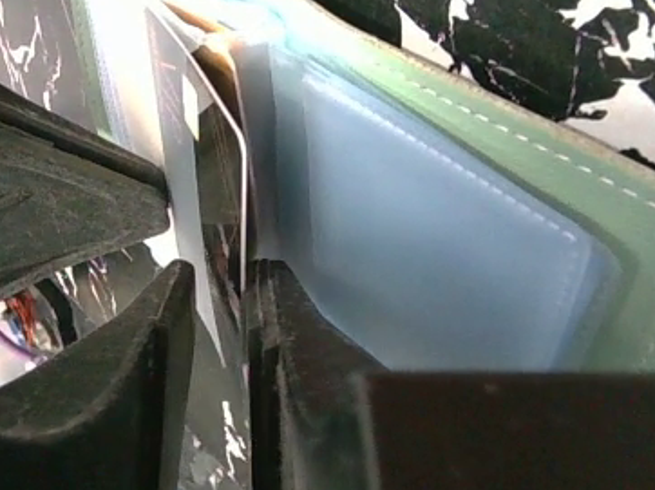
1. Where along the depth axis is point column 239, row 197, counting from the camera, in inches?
5.5 inches
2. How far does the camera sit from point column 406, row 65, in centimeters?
10.6 centimeters
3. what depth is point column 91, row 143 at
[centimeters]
16.3 centimeters
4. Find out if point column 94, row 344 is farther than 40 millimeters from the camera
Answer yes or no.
yes
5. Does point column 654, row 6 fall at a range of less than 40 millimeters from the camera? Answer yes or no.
no
